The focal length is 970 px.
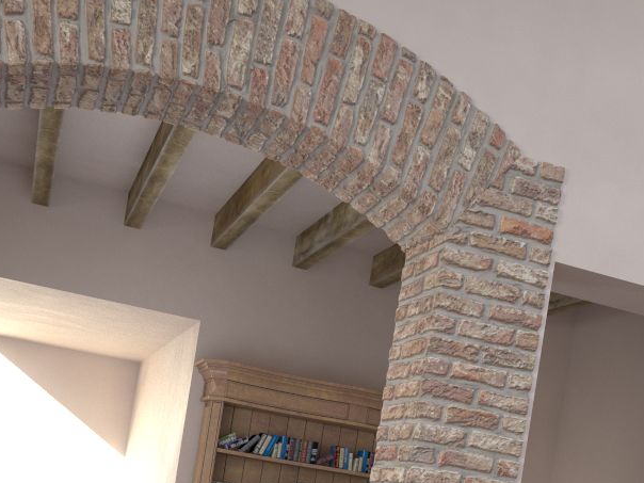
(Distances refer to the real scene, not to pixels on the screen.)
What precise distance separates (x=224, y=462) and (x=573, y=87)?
3.26 metres

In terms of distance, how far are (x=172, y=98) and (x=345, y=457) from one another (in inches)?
126

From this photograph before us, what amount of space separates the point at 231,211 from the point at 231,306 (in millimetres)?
724

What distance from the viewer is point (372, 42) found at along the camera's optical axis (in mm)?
3583

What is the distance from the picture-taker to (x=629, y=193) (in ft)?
12.5

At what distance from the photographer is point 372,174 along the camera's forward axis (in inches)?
139

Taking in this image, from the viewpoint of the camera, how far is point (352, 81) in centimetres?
352

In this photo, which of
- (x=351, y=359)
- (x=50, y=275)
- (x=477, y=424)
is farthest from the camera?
(x=351, y=359)

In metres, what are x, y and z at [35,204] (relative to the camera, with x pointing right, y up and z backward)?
(-1.68, 0.20, -6.01)

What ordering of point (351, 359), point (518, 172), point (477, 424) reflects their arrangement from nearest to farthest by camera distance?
point (477, 424)
point (518, 172)
point (351, 359)

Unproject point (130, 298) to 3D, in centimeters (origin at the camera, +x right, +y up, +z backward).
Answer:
(-116, -35, -606)

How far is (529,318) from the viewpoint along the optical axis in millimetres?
3562

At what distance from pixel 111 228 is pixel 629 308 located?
10.7ft

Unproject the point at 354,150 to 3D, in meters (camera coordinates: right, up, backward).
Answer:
(0.11, 0.29, -3.47)

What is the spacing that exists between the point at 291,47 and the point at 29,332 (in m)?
5.25

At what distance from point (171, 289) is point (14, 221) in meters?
0.97

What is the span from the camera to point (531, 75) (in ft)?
12.4

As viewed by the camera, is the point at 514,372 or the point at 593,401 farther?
the point at 593,401

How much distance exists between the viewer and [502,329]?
3.52m

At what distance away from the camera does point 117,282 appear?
6.05 metres

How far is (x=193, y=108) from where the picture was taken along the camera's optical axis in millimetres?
3534
